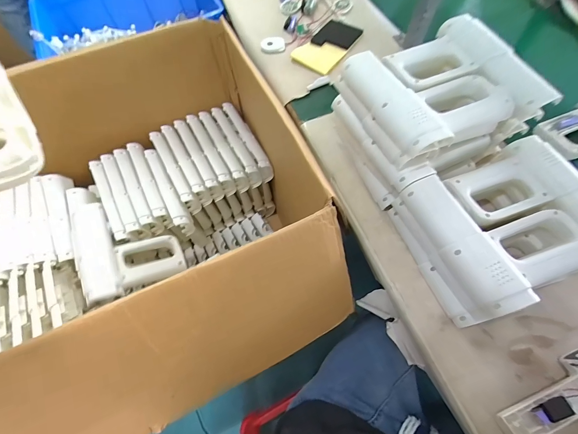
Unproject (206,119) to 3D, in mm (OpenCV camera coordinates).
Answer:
(-194, -228, 689)

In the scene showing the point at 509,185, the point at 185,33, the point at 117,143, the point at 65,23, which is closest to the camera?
the point at 509,185

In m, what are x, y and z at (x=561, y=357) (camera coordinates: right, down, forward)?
(0.372, 0.191, 0.400)

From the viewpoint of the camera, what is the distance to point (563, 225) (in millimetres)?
418

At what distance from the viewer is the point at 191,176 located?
0.632 metres

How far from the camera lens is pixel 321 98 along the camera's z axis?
62.0 centimetres

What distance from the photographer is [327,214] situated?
377 millimetres

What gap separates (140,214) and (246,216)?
0.265 metres

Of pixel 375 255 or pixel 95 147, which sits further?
pixel 95 147

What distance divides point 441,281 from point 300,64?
545 millimetres

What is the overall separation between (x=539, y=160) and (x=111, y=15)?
1.349 m

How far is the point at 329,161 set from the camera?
56.3 cm

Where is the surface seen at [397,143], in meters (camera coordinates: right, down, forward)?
(0.158, -0.106, 0.425)

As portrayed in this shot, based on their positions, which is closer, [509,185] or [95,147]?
[509,185]

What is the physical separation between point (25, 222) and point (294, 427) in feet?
2.155

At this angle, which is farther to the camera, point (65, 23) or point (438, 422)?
point (65, 23)

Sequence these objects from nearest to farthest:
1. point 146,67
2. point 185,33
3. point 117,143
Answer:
point 185,33 → point 146,67 → point 117,143

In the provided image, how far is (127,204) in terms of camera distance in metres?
0.619

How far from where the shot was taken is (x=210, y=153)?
2.151ft

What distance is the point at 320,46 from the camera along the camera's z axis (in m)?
0.689

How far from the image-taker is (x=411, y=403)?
546mm

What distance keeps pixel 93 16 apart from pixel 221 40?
0.824 m

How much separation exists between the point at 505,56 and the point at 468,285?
0.342m
